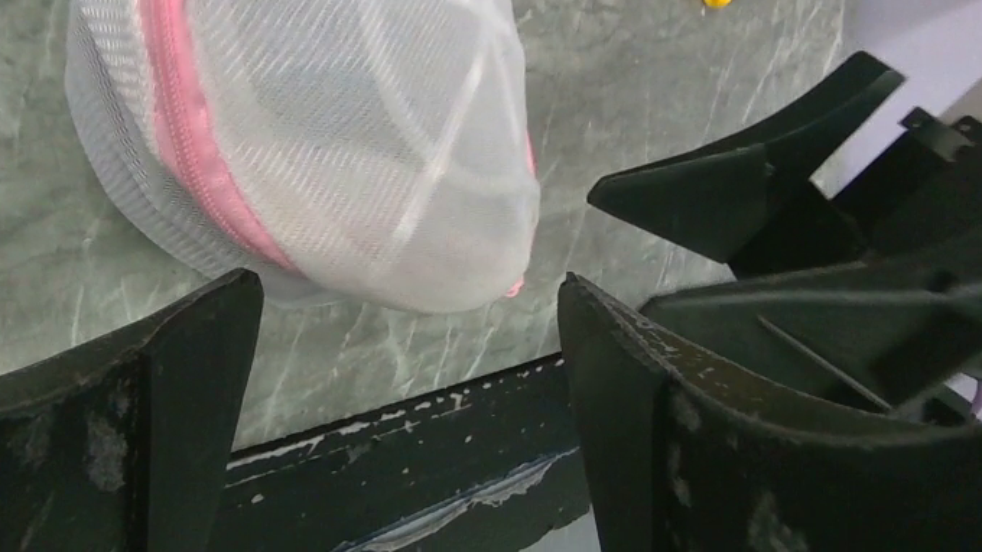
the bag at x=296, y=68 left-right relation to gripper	Left.
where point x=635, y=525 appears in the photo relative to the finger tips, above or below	Below.
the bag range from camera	13 centimeters.
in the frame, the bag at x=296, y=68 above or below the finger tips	Above.
